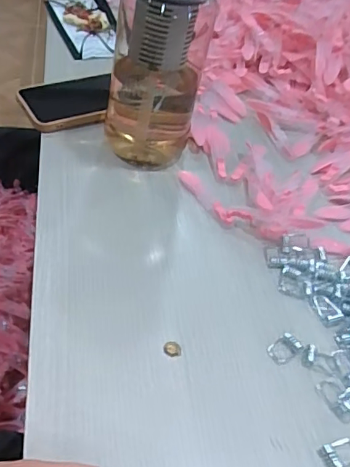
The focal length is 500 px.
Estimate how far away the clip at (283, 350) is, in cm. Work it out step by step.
Opposite edges: (273, 360), (298, 340)
True span ≈ 2.2 cm
Apparent span = sqrt((298 - 273)^2 + (360 - 340)^2) = 32 px
Distance from the camera = focal length * true span / apparent span = 500 * 2.2 / 32 = 34.4 cm
